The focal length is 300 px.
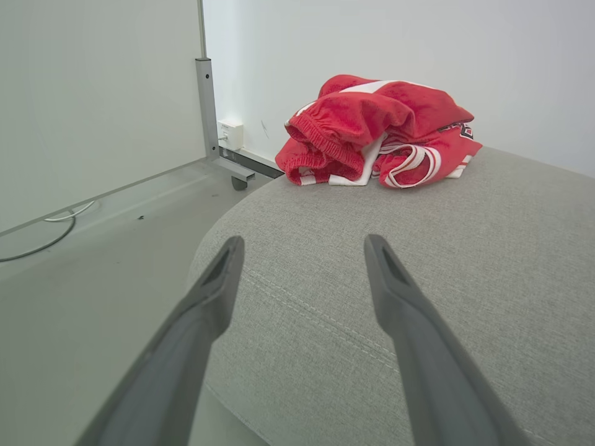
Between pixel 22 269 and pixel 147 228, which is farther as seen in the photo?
pixel 147 228

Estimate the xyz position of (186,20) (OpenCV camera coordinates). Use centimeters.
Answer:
(-30.8, -56.4, 84.0)

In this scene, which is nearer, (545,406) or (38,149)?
(545,406)

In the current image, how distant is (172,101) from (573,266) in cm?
97.4

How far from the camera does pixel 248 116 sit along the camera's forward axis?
41.76 inches

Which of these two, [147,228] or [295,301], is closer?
[295,301]

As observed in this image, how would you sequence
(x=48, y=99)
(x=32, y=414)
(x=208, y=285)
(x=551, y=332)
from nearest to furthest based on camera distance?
(x=208, y=285)
(x=551, y=332)
(x=32, y=414)
(x=48, y=99)

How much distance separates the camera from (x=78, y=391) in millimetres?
450

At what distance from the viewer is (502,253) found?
26.9 cm

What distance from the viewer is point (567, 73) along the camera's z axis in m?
0.553

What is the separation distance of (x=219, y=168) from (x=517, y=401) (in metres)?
1.102

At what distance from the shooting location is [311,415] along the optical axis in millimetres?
221

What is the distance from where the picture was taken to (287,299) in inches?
9.75

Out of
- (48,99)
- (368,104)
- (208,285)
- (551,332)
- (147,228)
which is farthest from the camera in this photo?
(147,228)

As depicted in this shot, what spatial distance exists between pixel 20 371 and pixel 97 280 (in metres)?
0.223

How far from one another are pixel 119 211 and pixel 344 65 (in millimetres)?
769

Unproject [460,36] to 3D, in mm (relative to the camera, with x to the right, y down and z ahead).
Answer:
(346, -396, 634)

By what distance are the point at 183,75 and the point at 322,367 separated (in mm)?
933

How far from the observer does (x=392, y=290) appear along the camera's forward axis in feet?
0.267

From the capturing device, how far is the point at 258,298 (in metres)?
0.254

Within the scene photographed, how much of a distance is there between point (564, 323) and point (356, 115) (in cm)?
25.2

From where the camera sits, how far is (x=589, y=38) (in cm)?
51.8

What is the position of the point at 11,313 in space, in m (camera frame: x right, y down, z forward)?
(-0.563, 0.178, 0.563)
